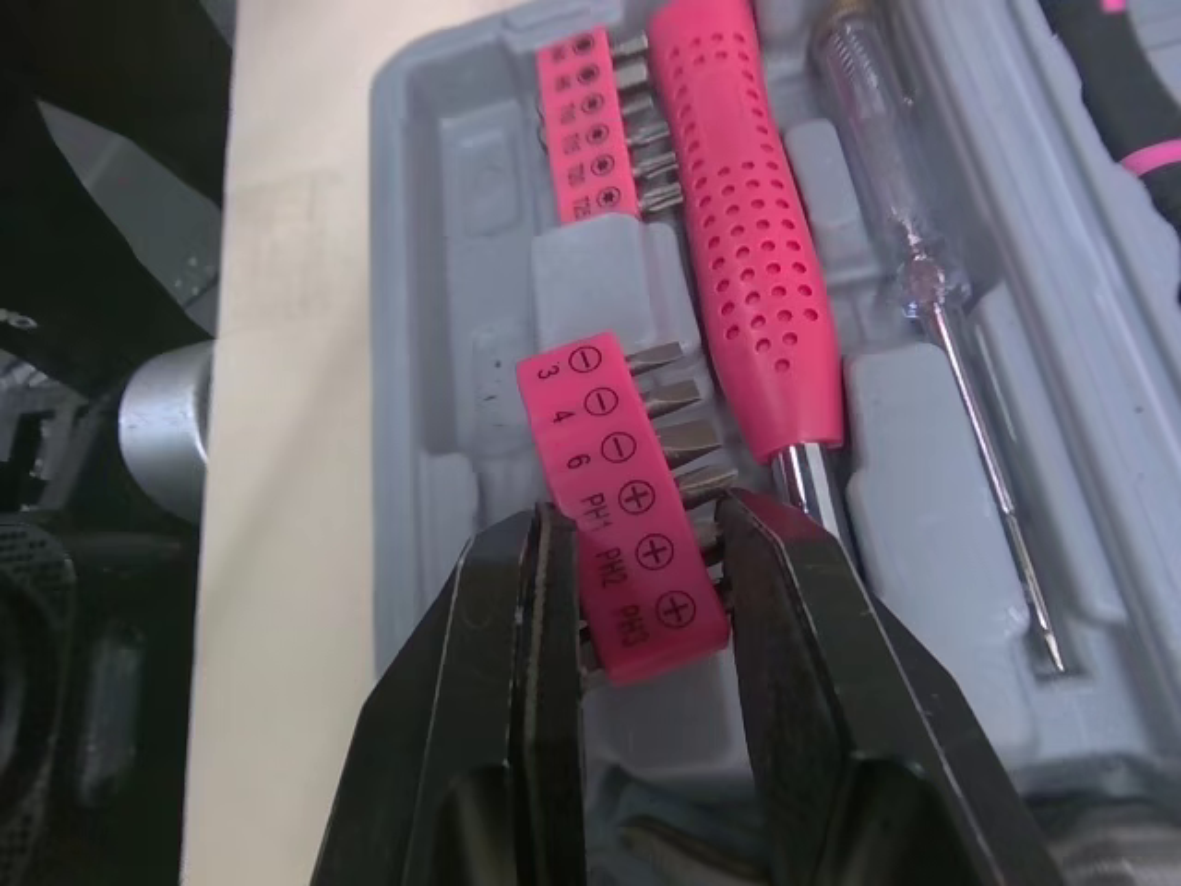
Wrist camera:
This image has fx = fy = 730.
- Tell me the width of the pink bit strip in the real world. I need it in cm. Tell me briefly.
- About 1.5 cm across.
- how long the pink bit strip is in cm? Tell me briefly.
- 4.8 cm or so.
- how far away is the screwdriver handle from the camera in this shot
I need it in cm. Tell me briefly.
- Its depth is about 12.6 cm.
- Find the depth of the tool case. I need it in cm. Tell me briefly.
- Approximately 15.9 cm.
